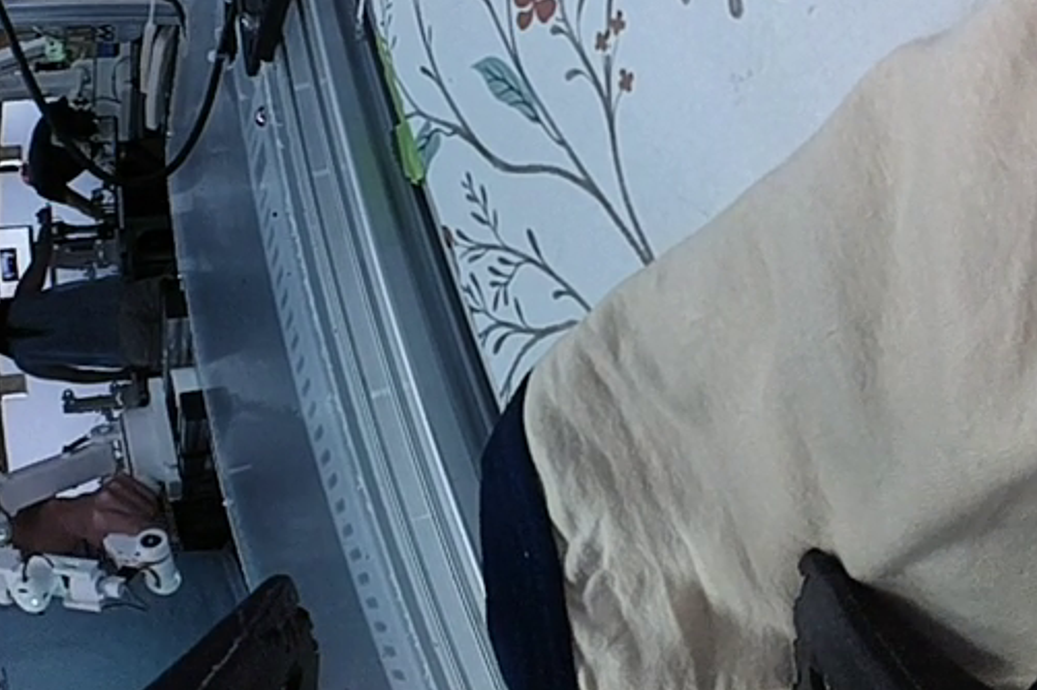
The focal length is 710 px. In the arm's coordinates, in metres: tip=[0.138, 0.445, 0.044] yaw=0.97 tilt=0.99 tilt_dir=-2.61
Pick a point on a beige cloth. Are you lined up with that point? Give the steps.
Beige cloth: at (920, 364)
Going straight down, the gripper lands at: (690, 552)
Error right in the image ≈ 0.038 m
Error up in the image ≈ 0.039 m
Image right, in the arm's axes = (cos(yaw), sin(yaw)) = (cos(0.97), sin(0.97)) = (0.565, 0.825)
Image up, in the arm's axes = (-sin(yaw), cos(yaw)) = (-0.825, 0.565)
Move = error right × image right + error up × image up = 0.038 × (0.565, 0.825) + 0.039 × (-0.825, 0.565) = (-0.011, 0.053) m
Goal = tip + move = (0.138, 0.445) + (-0.011, 0.053) = (0.127, 0.498) m
Distance to move = √((-0.011)² + 0.053²) = 0.054 m
Lined up (within 0.02 m)? 0.054 ≥ 0.02, so no
